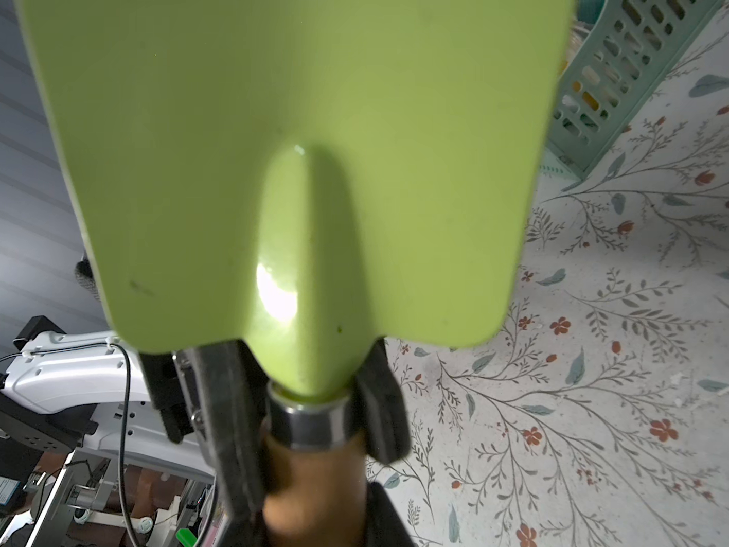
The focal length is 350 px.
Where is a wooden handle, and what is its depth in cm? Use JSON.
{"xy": [308, 507], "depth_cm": 6.7}
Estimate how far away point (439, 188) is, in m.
0.05
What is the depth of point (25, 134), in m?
0.66
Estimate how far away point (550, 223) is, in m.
0.37
